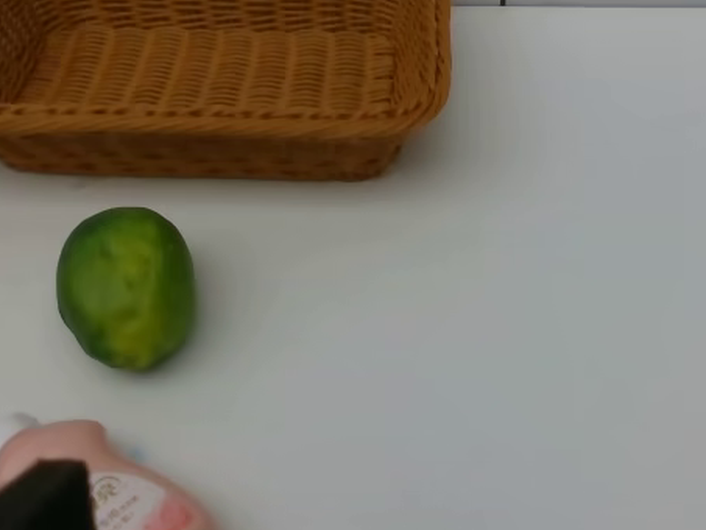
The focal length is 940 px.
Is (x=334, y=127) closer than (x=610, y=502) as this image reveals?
No

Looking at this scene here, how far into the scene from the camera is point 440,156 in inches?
21.85

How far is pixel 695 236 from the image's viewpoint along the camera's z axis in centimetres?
50.0

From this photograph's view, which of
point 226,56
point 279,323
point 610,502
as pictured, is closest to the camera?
point 610,502

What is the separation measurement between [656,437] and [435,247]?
153 mm

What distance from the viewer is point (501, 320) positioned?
47.1cm

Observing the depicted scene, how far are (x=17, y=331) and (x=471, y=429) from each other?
9.24 inches

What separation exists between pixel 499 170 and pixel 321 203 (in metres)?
0.105

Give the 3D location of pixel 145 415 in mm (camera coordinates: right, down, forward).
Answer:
(-97, 71, 448)

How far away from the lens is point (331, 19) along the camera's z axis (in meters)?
0.637

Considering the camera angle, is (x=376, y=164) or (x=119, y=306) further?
(x=376, y=164)

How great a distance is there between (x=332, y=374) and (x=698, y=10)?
38.0 centimetres

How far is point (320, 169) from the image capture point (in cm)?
53.3

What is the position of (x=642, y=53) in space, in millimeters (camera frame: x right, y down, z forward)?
(189, -138, 609)

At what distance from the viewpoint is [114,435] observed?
44.2 cm

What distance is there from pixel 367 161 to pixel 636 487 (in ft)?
0.740

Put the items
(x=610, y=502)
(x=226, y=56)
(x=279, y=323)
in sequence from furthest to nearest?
(x=226, y=56)
(x=279, y=323)
(x=610, y=502)

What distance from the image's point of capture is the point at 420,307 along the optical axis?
0.480 metres

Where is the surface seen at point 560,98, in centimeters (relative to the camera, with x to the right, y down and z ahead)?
(13.0, -10.4, 58.4)

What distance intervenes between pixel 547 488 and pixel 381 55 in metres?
0.321

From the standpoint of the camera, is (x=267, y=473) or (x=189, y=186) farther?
(x=189, y=186)

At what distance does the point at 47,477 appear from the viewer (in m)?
0.110

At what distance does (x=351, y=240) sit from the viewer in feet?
1.688
